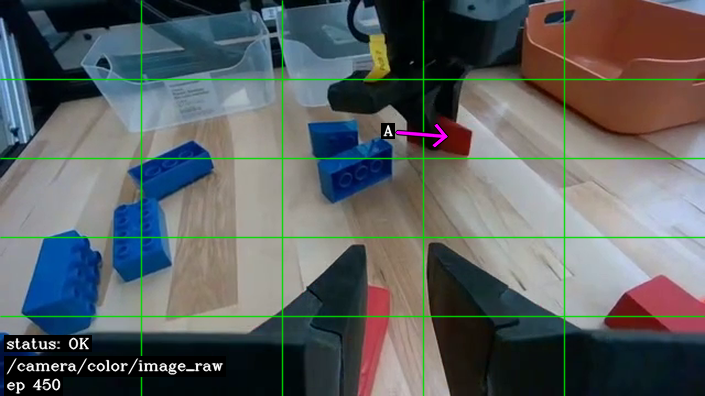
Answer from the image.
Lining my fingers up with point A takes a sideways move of 7 cm to the right.
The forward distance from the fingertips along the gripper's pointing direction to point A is 25 cm.
